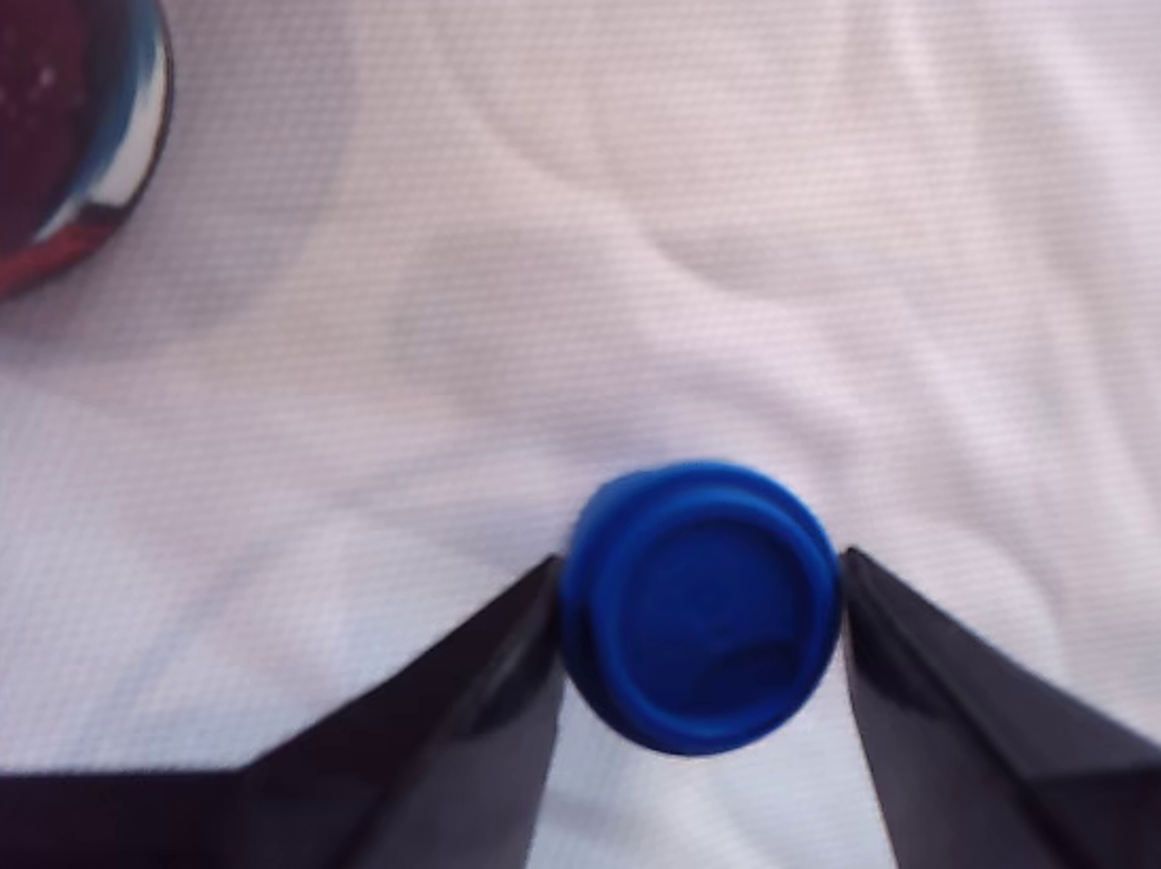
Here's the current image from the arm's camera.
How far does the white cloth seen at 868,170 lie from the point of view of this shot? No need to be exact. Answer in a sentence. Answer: The camera is separated from the white cloth seen at 868,170 by 18 centimeters.
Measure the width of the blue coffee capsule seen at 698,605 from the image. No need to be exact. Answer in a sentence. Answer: The span of the blue coffee capsule seen at 698,605 from edge to edge is 3 centimeters.
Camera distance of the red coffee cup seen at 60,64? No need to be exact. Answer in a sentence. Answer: In camera coordinates, the red coffee cup seen at 60,64 has a depth of 10 centimeters.
